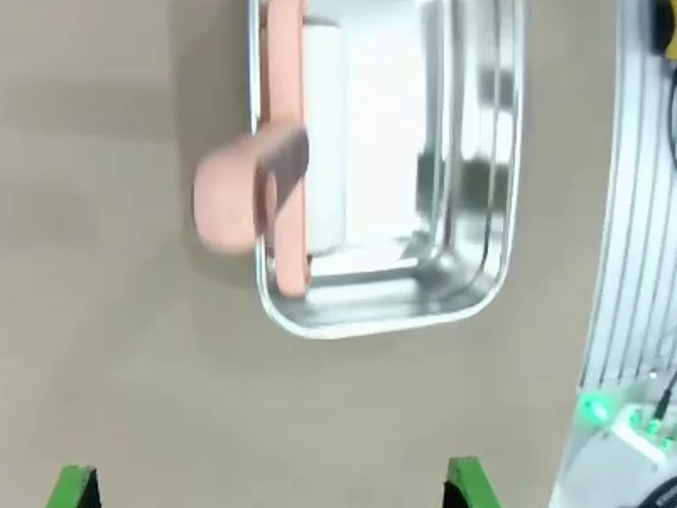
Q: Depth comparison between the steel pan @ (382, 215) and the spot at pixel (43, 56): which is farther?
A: The steel pan @ (382, 215) is farther.
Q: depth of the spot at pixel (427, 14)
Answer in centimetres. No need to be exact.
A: I'd estimate 31 cm.
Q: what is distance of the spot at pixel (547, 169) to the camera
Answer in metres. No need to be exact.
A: Depth: 0.36 m.
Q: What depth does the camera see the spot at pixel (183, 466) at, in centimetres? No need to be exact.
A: 34 cm or so.
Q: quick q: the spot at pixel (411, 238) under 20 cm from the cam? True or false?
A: False
